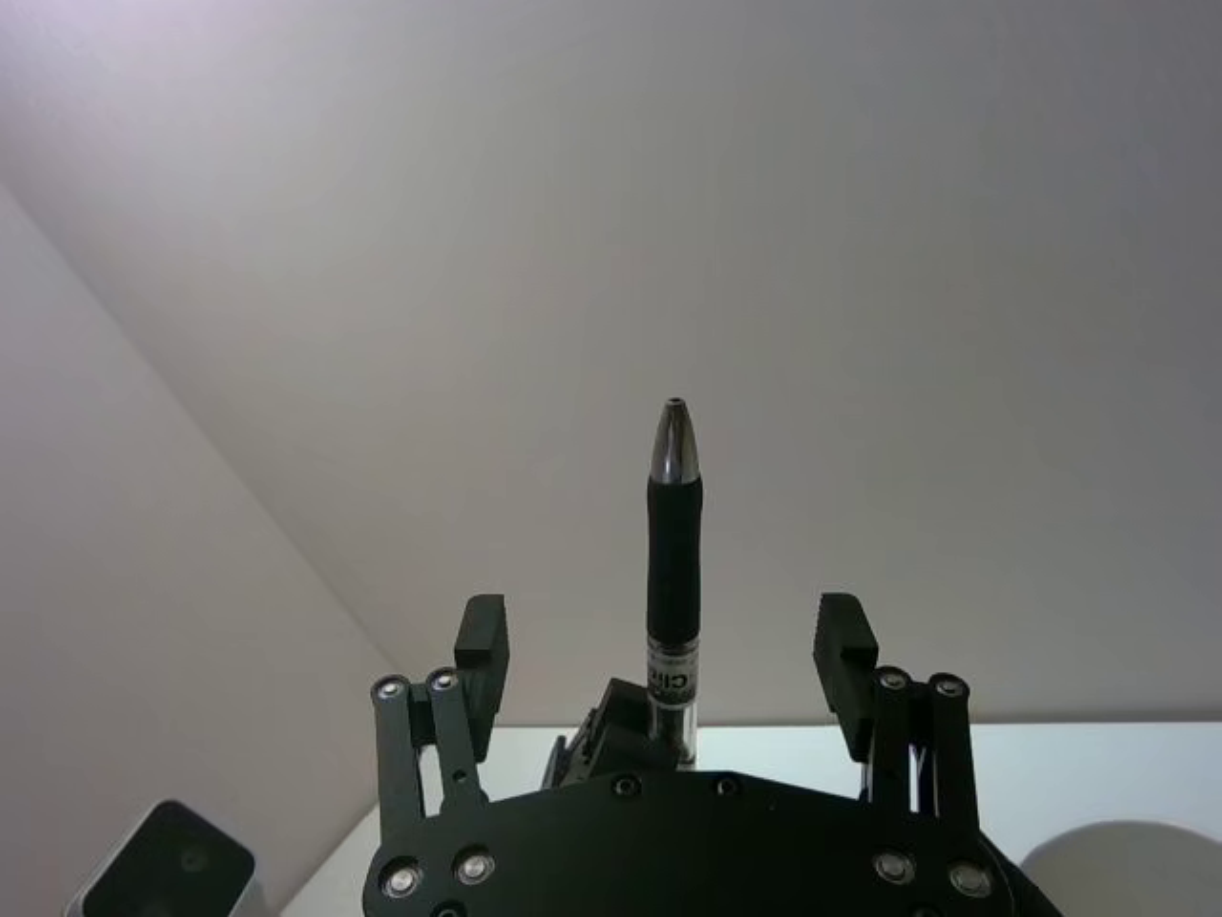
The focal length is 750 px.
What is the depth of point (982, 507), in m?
0.39
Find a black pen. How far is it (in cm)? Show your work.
Location: (676, 488)
Edge pixels: (648, 581), (699, 581)
Size in pixels = 699 - 648 = 51 px
Physical size: about 1.1 cm
Distance = focal length * physical size / size in pixels = 750 * 1.1 / 51 = 16.2 cm
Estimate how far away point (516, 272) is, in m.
0.48
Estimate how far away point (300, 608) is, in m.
0.89
